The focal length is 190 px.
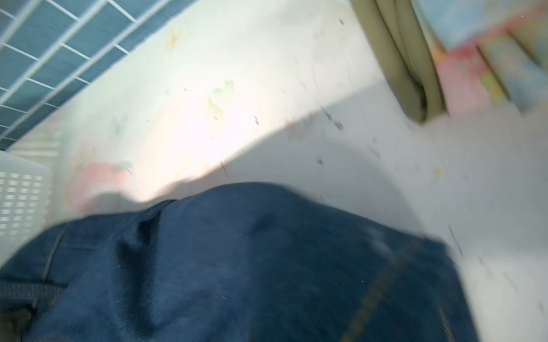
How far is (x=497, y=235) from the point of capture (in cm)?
11.8

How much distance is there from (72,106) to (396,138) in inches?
21.17

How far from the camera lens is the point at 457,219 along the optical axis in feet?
0.415

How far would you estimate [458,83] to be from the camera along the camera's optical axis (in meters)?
0.115

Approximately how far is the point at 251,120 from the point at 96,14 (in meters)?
0.308

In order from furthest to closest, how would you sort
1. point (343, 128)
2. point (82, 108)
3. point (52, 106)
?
point (52, 106) → point (82, 108) → point (343, 128)

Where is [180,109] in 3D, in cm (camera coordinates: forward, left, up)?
(24.8, 12.6, 8.2)

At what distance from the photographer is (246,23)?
22.5 centimetres

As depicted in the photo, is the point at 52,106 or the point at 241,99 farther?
the point at 52,106

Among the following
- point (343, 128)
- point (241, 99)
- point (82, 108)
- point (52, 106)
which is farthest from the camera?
point (52, 106)

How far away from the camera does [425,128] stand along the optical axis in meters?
0.141

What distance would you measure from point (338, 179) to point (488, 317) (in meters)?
0.117

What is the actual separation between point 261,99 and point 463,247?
0.196 m

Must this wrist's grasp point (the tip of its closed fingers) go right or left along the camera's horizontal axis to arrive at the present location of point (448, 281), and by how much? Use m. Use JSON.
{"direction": "right", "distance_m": 0.106}

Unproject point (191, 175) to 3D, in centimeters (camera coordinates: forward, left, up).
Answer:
(22.4, 10.0, 0.3)

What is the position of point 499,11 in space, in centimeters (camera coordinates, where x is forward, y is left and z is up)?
(10.1, -11.5, 8.2)

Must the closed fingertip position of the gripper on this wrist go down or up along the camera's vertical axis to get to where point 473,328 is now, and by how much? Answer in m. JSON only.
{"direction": "down", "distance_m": 0.033}

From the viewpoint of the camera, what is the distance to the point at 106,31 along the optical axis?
31.0 centimetres

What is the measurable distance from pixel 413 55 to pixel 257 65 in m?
0.143

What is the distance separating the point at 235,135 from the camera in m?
0.207

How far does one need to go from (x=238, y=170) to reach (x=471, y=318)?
198 mm

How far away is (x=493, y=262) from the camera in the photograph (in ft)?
0.383

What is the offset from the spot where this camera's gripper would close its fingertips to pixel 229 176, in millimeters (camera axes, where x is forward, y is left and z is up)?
(108, 51, 51)

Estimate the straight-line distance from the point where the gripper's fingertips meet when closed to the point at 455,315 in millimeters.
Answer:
110

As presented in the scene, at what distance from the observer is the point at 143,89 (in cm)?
28.6

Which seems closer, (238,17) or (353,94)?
(353,94)

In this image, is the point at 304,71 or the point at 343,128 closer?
the point at 343,128
